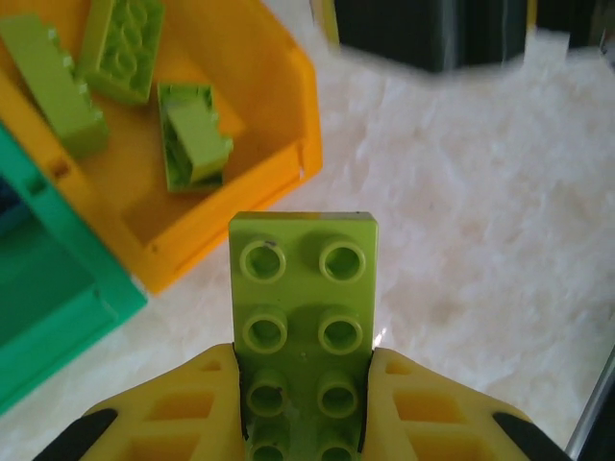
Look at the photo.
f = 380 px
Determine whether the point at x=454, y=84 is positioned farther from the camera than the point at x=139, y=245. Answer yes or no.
Yes
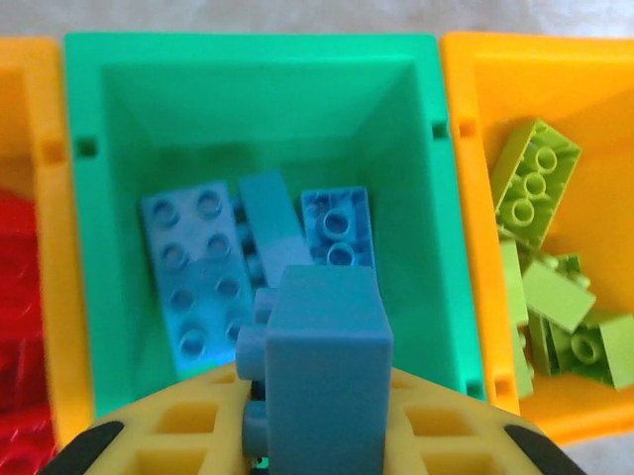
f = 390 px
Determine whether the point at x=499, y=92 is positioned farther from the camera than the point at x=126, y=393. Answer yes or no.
Yes
